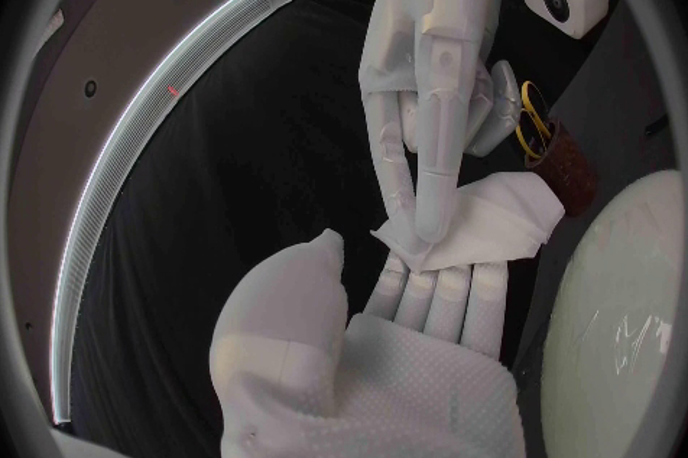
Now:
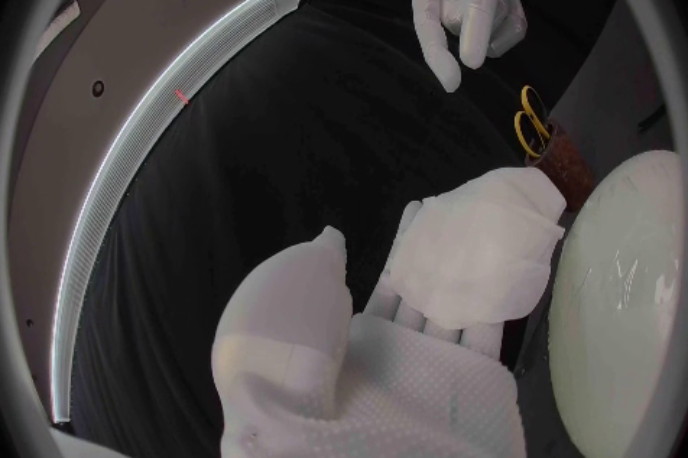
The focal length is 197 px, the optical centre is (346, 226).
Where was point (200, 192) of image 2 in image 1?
[192, 190]
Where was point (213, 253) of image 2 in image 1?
[205, 251]
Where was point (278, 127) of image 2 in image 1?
[270, 122]
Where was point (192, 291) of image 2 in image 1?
[186, 289]
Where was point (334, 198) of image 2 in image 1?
[326, 194]
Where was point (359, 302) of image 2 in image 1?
[356, 301]
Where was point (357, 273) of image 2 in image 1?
[350, 271]
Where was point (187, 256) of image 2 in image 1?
[180, 254]
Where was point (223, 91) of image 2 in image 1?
[216, 86]
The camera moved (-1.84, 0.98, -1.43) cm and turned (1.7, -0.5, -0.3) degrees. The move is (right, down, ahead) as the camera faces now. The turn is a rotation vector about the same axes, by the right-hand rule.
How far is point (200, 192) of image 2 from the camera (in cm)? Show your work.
In image 1: (192, 190)
Lens distortion: too large to triangulate
Estimated depth ≈ 70.3 cm
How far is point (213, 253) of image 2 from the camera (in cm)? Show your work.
In image 1: (205, 251)
Lens distortion: too large to triangulate
Estimated depth ≈ 62.8 cm
